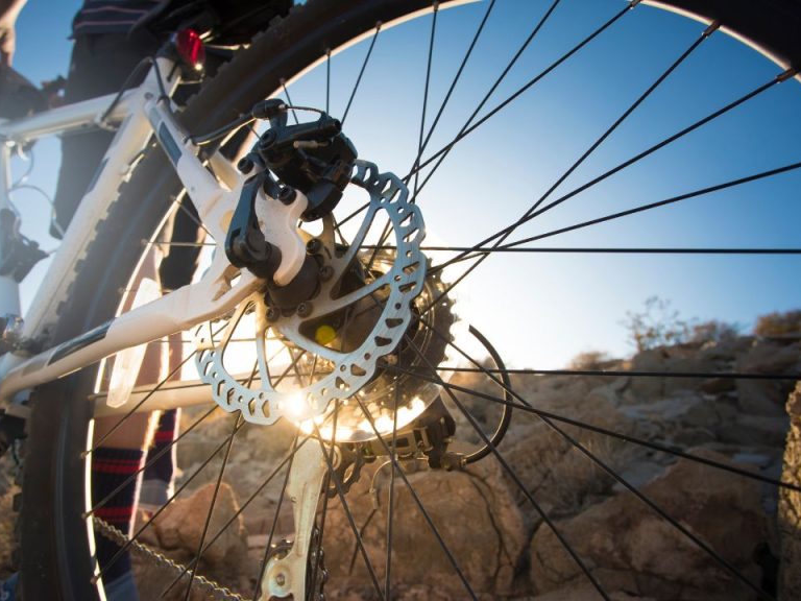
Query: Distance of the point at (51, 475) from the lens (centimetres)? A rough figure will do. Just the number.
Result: 43
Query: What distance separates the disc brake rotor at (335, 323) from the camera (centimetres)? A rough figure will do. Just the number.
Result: 35
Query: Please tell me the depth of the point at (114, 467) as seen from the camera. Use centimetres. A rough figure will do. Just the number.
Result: 49
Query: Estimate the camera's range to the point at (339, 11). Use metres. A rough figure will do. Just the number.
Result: 0.42
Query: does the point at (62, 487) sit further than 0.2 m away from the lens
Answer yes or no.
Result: Yes.
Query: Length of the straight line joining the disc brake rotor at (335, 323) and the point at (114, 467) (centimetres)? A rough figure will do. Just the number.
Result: 28
